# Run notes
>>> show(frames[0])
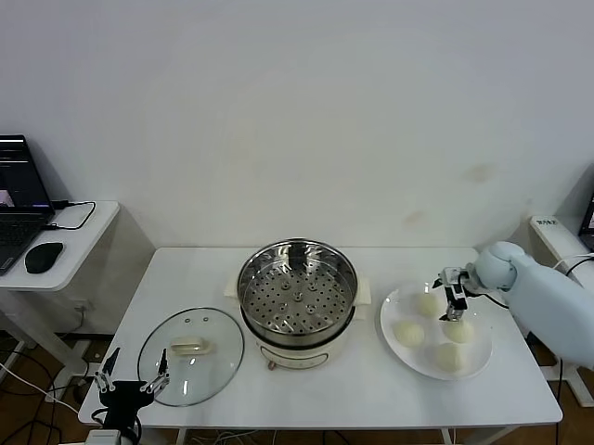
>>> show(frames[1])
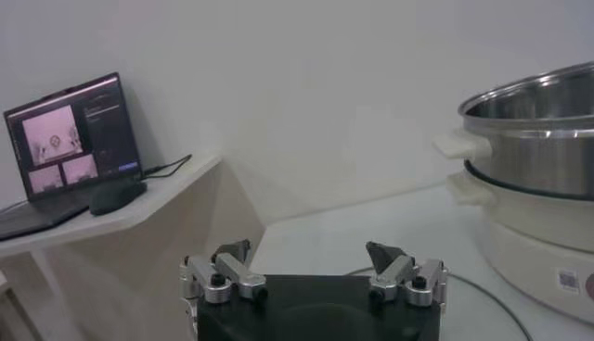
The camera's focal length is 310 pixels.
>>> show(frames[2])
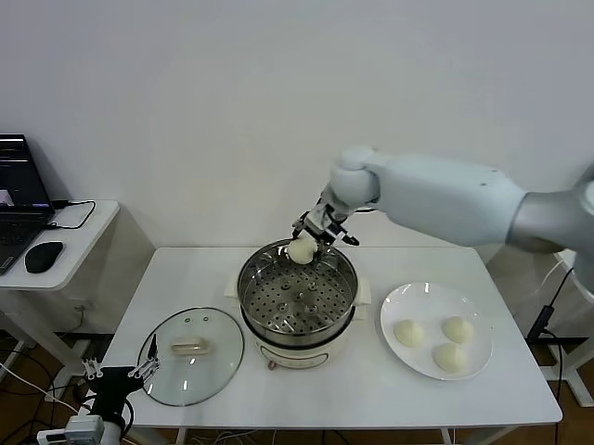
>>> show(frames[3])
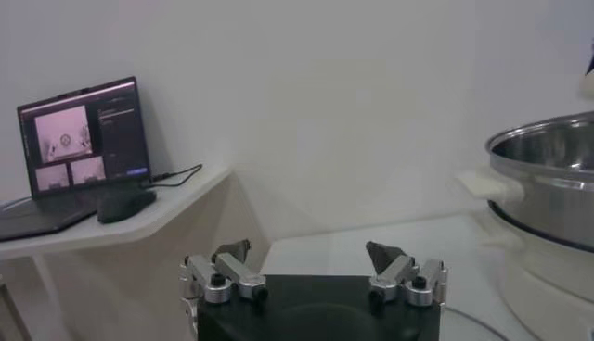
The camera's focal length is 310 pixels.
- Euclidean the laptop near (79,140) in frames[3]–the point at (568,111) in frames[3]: 108.3 centimeters
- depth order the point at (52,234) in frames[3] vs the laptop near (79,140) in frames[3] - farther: the laptop near (79,140) in frames[3]
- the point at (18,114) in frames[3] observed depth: 78.8 centimeters
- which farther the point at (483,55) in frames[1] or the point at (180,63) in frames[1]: the point at (180,63) in frames[1]
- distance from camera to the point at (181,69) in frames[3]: 71.4 centimeters
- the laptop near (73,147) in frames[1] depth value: 75.6 centimeters
